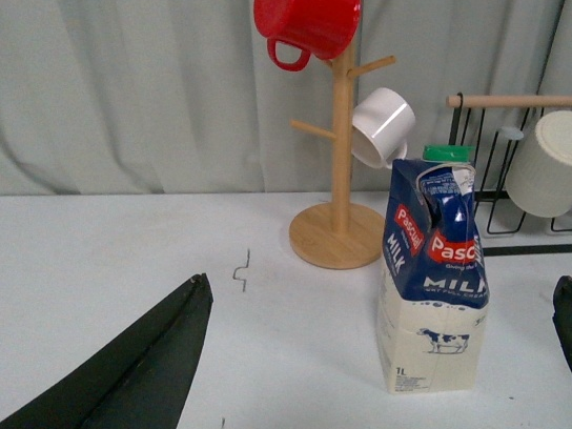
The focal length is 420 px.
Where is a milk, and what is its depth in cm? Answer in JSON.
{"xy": [434, 280], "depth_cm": 27.1}
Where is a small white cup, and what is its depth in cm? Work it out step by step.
Pixel: (381, 126)
Edges: (369, 167), (392, 90)
Span in pixels = sqrt((392 - 369)^2 + (167 - 90)^2) = 80 px
Physical span: about 9.1 cm
Depth = focal length * physical span / span in pixels = 420 * 9.1 / 80 = 47.8 cm
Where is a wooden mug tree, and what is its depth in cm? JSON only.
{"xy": [340, 152], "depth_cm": 45.1}
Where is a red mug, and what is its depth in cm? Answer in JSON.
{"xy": [305, 7], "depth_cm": 33.3}
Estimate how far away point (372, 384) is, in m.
0.354
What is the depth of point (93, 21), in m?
0.462
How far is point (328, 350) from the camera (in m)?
0.383
